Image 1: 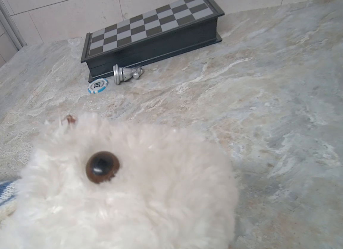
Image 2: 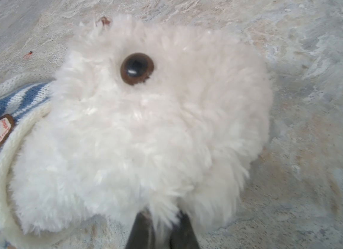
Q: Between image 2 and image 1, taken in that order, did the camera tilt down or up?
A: up
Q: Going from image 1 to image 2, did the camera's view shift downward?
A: yes
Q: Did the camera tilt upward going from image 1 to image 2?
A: no
